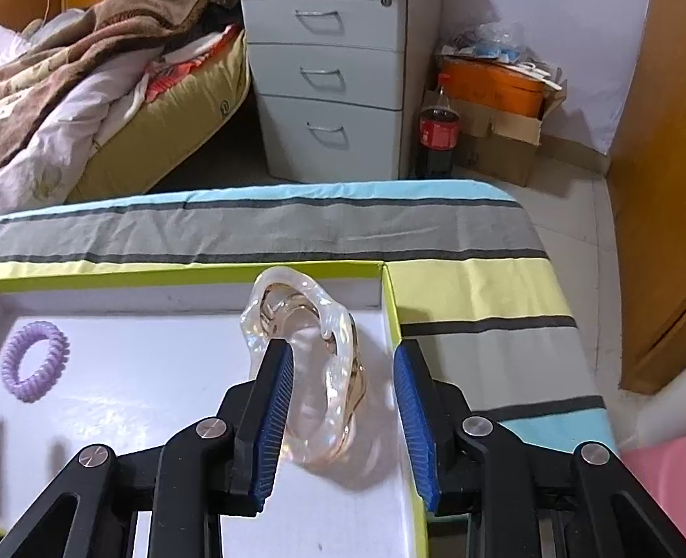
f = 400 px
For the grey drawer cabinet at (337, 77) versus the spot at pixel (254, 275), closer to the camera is the spot at pixel (254, 275).
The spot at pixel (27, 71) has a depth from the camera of 29.6 in.
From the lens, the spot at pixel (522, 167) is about 39.8 in away.
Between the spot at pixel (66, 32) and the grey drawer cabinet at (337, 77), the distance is 35.6 in.
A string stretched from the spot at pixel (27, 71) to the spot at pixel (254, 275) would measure 46.3 in.
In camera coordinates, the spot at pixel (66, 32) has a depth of 32.7 in.
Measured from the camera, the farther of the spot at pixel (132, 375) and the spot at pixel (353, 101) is the spot at pixel (353, 101).
